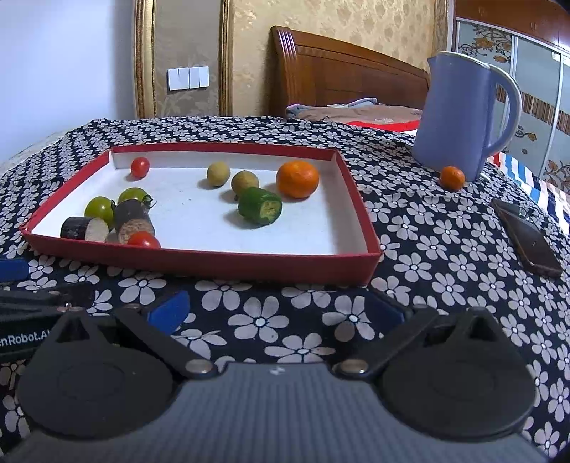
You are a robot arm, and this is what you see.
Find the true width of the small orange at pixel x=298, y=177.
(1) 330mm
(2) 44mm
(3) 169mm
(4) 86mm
(2) 44mm
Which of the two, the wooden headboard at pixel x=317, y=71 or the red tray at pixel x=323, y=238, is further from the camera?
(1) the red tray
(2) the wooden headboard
(2) the wooden headboard
